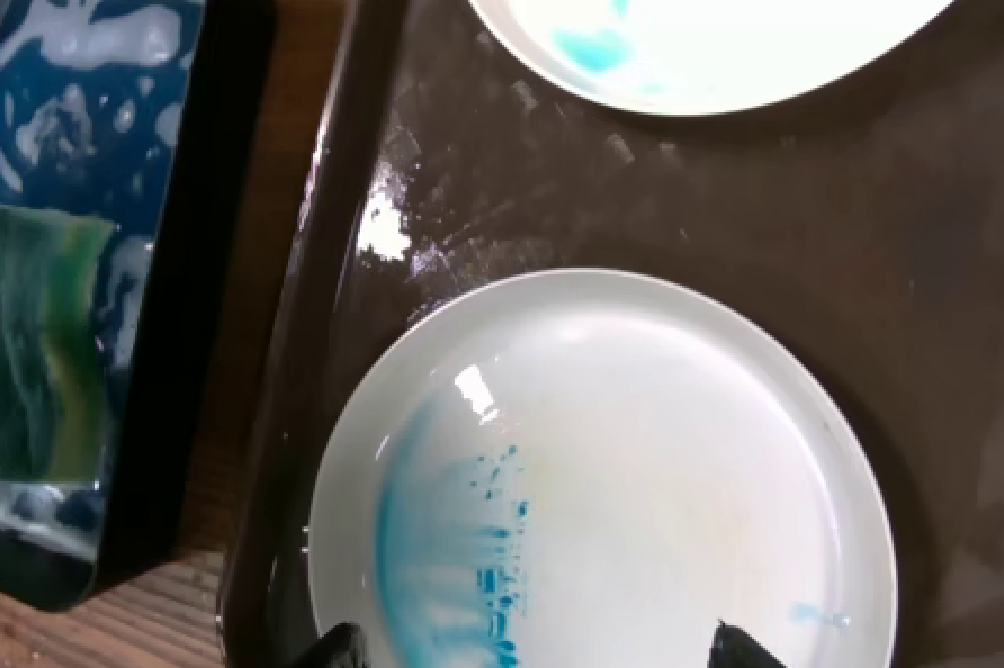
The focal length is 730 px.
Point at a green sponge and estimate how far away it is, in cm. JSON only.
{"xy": [28, 435], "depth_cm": 29.1}
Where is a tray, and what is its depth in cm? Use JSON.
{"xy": [973, 221], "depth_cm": 20.9}
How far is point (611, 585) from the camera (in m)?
0.238
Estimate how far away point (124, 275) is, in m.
0.311
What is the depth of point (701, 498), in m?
0.229
